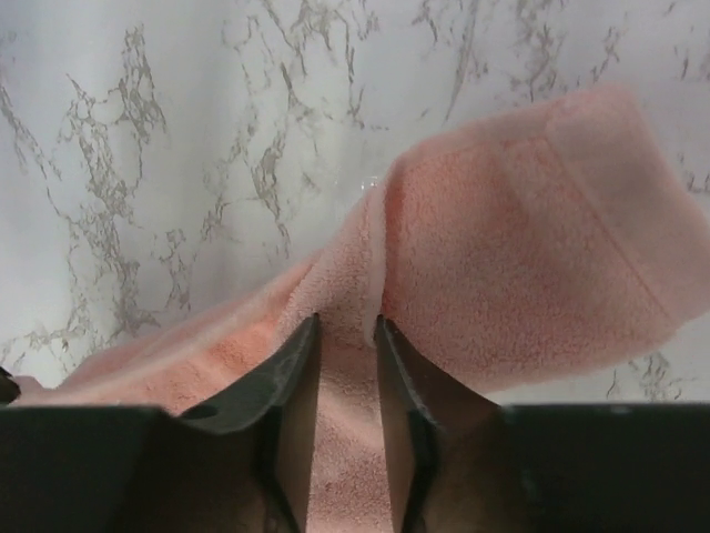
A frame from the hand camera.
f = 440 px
Using depth, how far is the spot at x=317, y=168 from the spot at x=501, y=498? (in inches) Leave out the unit. Answer: 6.3
Tell me by how much the spot at x=102, y=57 is farther from the camera than the spot at x=501, y=498. (in inches) Leave out the unit. Answer: 6.8
What is the depth value of the spot at x=125, y=38? (in inches) Leave out the unit. Answer: 8.0
Tell me which of the spot at x=389, y=219 and the spot at x=175, y=122 sits nearer to the lens. Answer: spot at x=389, y=219
please estimate depth for the spot at x=317, y=168
(in inches) Leave out the unit. Answer: 7.2
